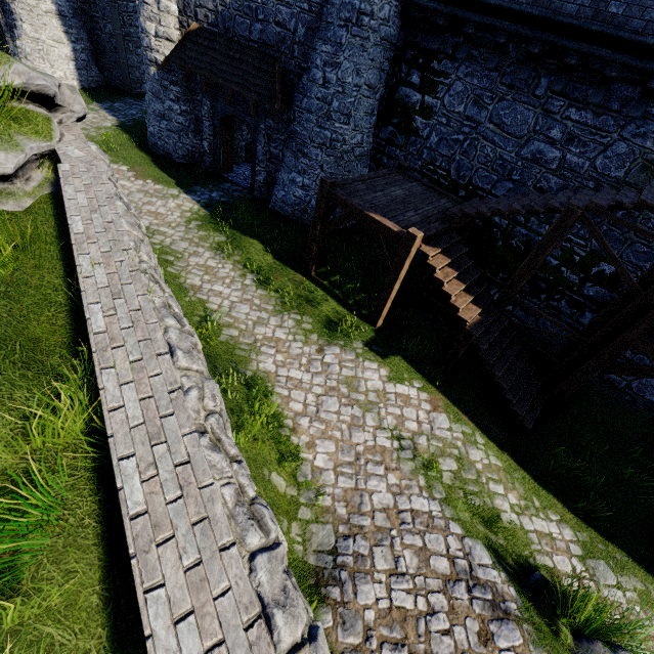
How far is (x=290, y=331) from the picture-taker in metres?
9.35

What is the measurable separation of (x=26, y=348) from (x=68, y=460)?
1133 mm

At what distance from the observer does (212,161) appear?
52.2 feet

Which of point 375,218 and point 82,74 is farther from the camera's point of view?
point 82,74

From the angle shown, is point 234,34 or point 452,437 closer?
point 452,437

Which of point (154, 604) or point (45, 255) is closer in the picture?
point (154, 604)

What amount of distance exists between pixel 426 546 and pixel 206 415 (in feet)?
15.4

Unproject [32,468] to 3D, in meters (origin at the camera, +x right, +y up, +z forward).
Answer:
(-1.96, -0.94, 2.18)

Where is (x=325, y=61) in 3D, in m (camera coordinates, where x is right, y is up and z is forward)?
(-0.03, 8.42, 10.38)

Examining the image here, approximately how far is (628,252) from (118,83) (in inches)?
1136

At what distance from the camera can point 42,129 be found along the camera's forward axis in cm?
456

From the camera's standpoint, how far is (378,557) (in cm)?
558

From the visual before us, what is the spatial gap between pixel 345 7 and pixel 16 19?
2056cm

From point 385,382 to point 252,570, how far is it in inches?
246

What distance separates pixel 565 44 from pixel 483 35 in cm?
241

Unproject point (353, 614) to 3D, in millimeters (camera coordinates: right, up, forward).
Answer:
(395, -4276, 4878)

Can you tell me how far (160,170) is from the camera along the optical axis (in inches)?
592

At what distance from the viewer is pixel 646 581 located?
6.38 metres

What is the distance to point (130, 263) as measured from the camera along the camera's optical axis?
329 cm

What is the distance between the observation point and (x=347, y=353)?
897 centimetres

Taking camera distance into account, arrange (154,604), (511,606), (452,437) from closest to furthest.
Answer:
(154,604) < (511,606) < (452,437)

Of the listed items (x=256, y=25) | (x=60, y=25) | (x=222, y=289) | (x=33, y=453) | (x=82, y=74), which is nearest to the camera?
(x=33, y=453)

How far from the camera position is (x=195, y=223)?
41.4 feet
